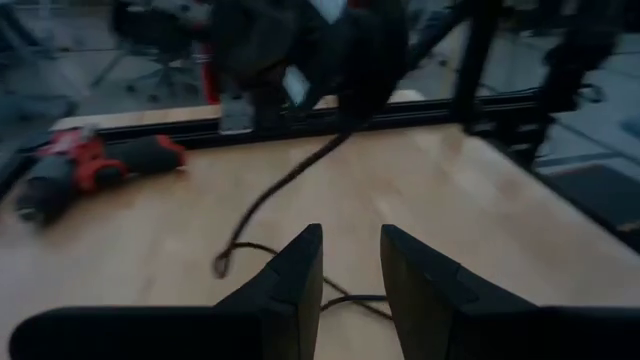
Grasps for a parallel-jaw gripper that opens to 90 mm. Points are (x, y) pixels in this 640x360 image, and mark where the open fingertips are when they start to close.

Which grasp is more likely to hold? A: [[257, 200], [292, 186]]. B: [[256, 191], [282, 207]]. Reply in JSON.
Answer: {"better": "B", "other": "finger_hits_object"}

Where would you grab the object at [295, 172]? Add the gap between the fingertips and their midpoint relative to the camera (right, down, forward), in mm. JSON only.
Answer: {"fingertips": [[263, 185], [288, 202]], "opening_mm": 52, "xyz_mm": [-61, 14, 428]}

